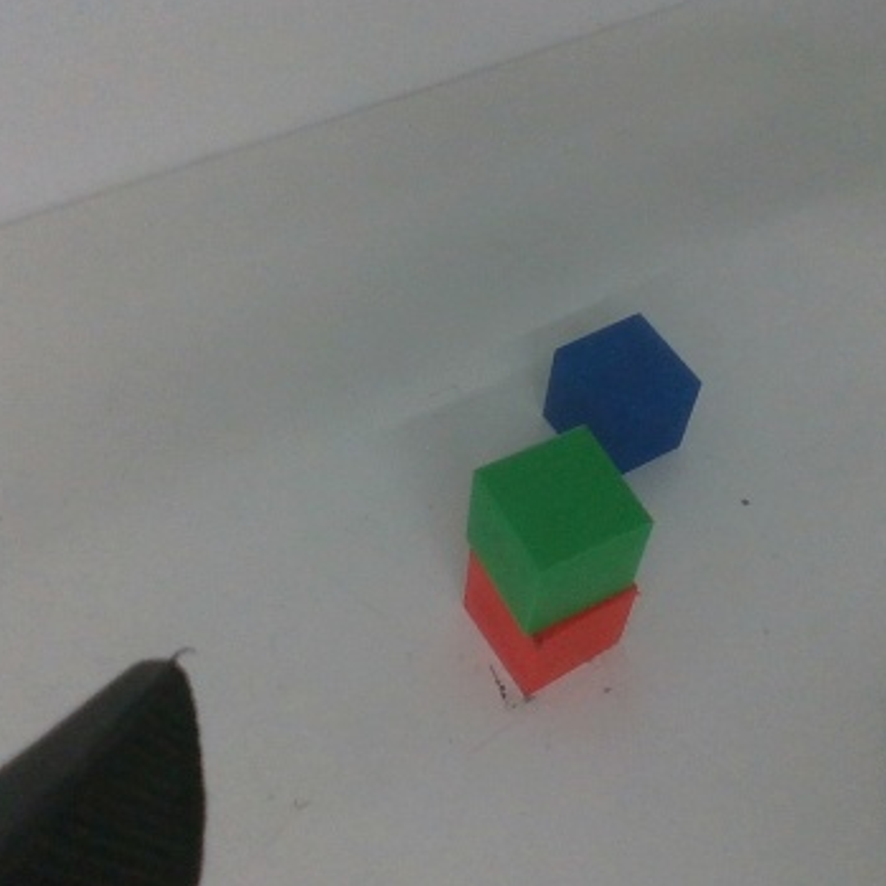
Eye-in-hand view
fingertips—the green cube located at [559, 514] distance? 11.7 in
